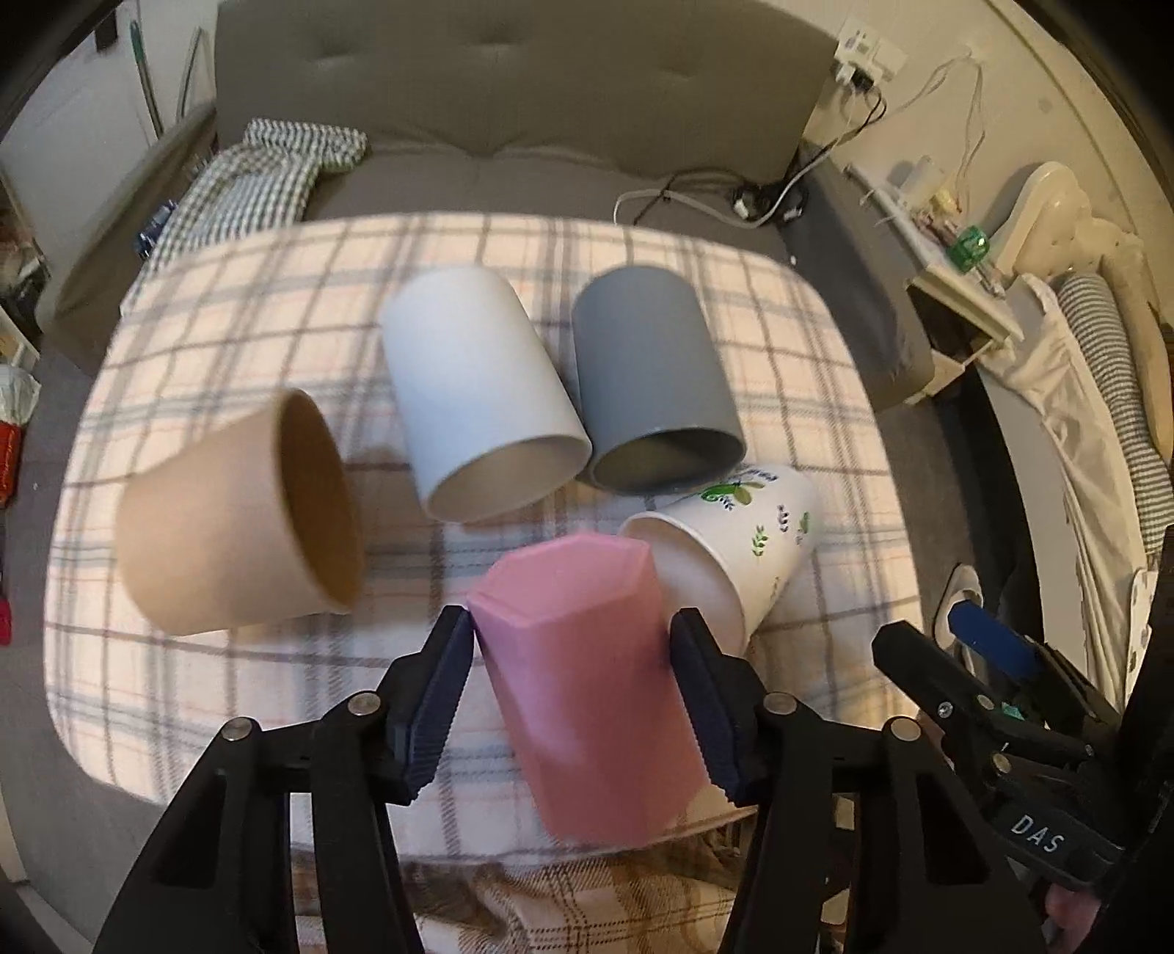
Q1. With only the camera's flash as light, would the white cup at pixel (727, 548) receive less flash light than the pink cup at pixel (569, 617)?
A) yes
B) no
A1. A

Q2. Measuring how far the white cup at pixel (727, 548) is from the tan cup at pixel (242, 531), with the tape's end hooked on the white cup at pixel (727, 548), which way does the tape run across the photo: left or right?
A) left
B) right
A2. A

Q3. If the image is turned a quarter turn counterclockwise, does the white cup at pixel (727, 548) end up lower or higher than the tan cup at pixel (242, 531)?
A) higher
B) lower
A3. A

